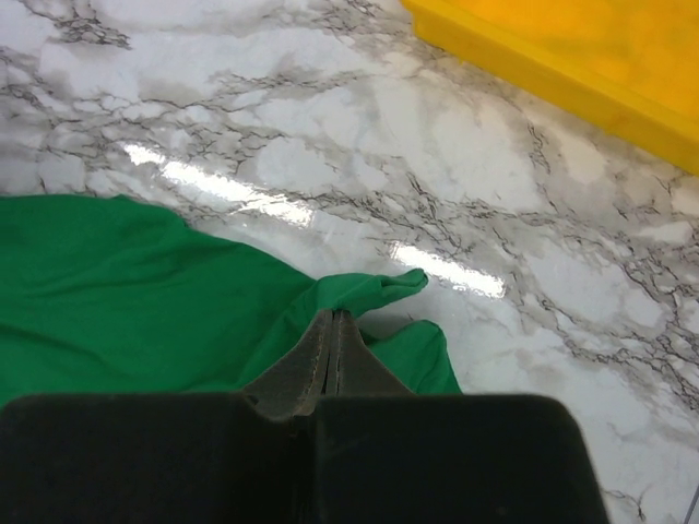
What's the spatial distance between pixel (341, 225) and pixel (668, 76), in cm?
28.3 cm
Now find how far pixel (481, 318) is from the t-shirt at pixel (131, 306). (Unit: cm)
27.7 cm
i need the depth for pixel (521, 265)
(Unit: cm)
33.6 cm
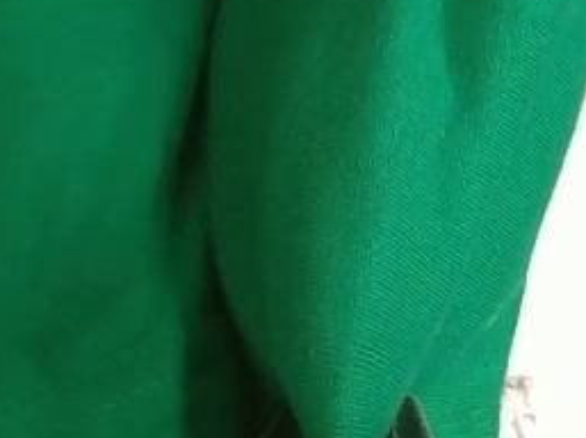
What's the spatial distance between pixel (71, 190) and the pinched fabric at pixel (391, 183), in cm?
5.2 cm
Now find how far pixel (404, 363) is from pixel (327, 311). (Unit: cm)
1.3 cm
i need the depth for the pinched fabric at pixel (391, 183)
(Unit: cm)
11.4 cm
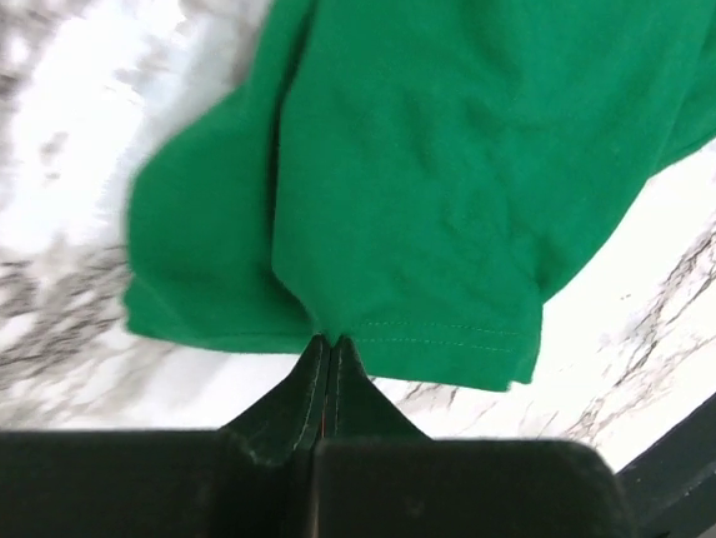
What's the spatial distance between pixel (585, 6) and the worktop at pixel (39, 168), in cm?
16.9 cm
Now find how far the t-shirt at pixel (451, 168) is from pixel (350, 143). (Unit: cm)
3.6 cm
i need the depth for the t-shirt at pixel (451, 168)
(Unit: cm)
16.8 cm
